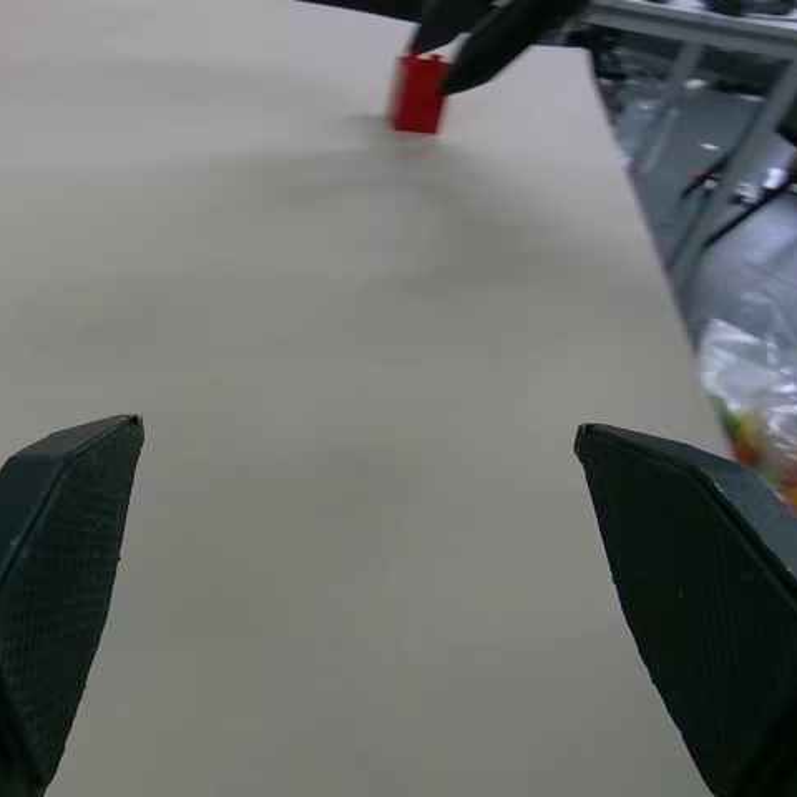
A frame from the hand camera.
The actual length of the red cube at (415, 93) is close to 2 inches.
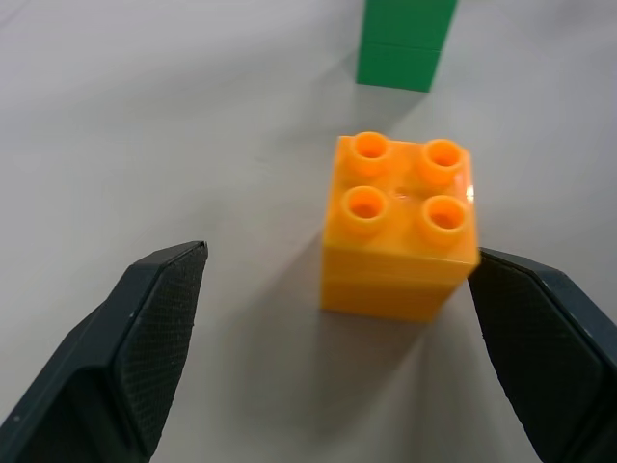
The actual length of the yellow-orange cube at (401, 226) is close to 2 inches.
